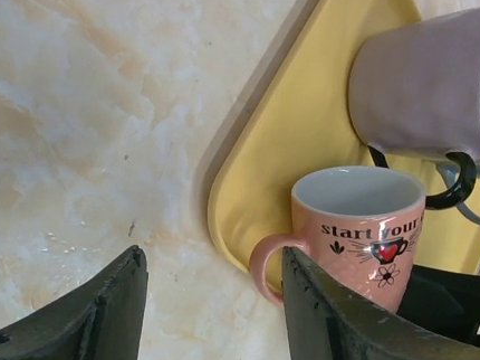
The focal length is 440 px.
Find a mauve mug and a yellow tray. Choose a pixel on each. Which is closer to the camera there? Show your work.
Mauve mug: at (445, 88), depth ≈ 21.7 cm
Yellow tray: at (299, 133), depth ≈ 26.3 cm
Compare the depths: 21.7 < 26.3
Answer: mauve mug
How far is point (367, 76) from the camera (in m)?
0.26
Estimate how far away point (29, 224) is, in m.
0.18
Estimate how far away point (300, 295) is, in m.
0.12
